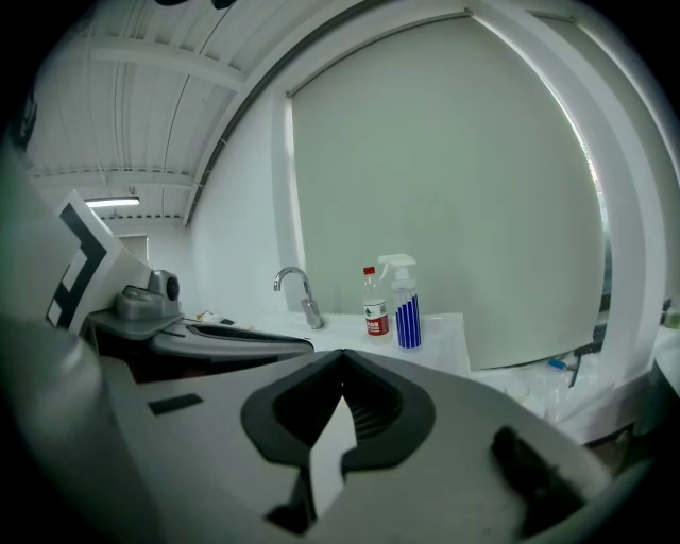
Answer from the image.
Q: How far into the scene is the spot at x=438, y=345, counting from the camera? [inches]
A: about 13.9 inches
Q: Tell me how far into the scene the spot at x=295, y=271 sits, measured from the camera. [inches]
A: about 22.8 inches
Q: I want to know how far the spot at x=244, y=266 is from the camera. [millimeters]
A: about 1057 millimeters
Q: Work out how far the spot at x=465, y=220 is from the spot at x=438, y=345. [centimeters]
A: about 48.7 centimeters
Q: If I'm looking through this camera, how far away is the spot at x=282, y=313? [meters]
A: about 0.813 meters
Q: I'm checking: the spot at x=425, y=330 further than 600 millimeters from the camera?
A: no
